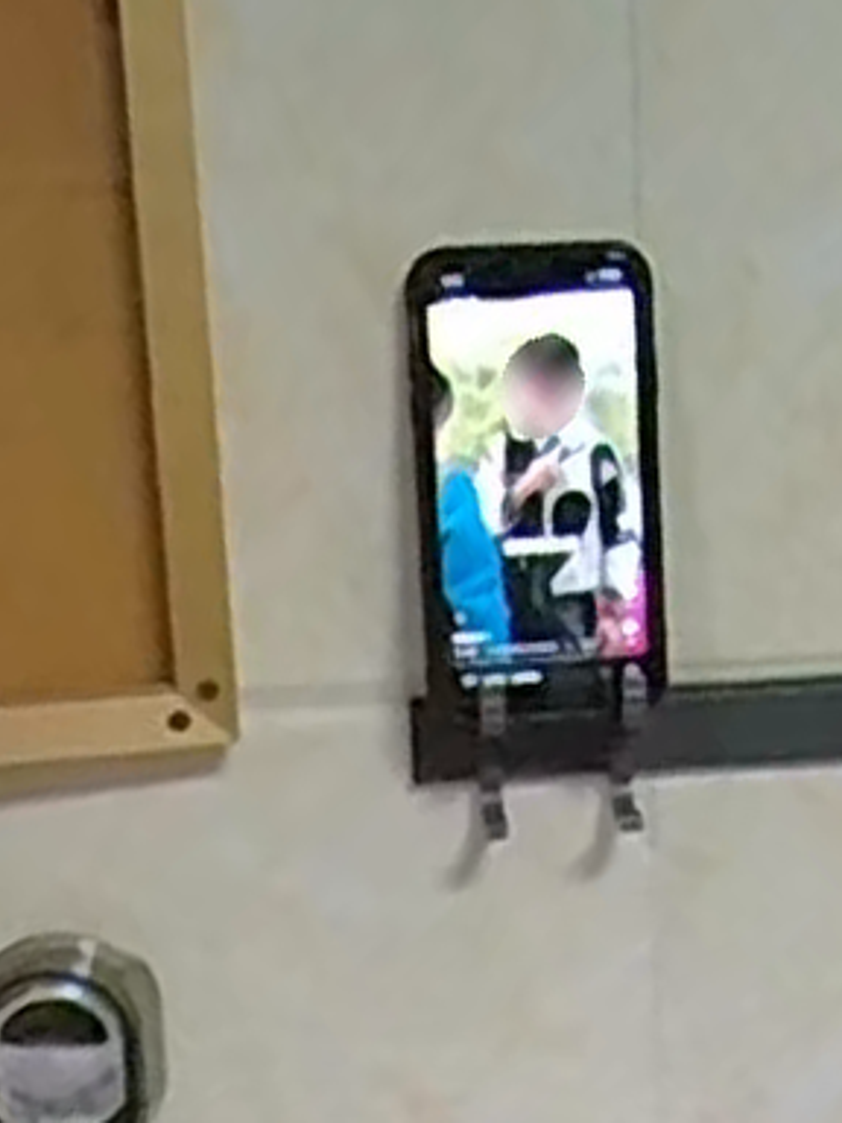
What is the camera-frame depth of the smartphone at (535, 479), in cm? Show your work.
Edge pixels: (520, 242), (538, 712)
True size parallel to the image plane: about 15.3 cm
Size in the image = sqrt((538 - 520)^2 + (712 - 242)^2) = 470 px
Focal length: about 2020 px
Depth = focal length * true size / size in the image = 2020 * 15.3 / 470 = 65.8 cm
